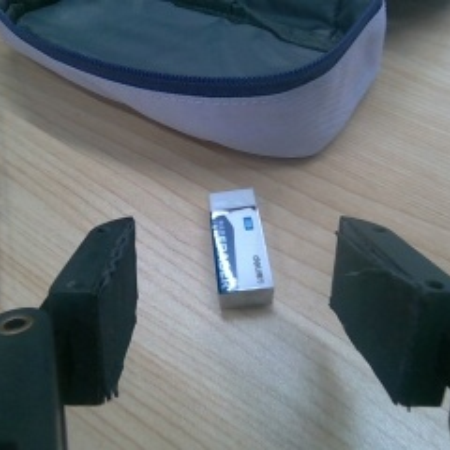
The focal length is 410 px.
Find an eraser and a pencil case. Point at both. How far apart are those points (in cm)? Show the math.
Eraser: pixel (244, 282), depth ~ 12.9 cm
Pencil case: pixel (272, 102), depth ~ 14.5 cm
Gap in the image plane ~ 6.3 cm
Depth gap = 14.5 - 12.9 = 1.6 cm
Total distance = sqrt(gap in the image plane**2 + depth gap**2) = sqrt(6.3**2 + 1.6**2) = 6.5 cm
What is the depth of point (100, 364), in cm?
7.0
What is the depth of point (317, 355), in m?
0.124
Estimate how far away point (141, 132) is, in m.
0.197
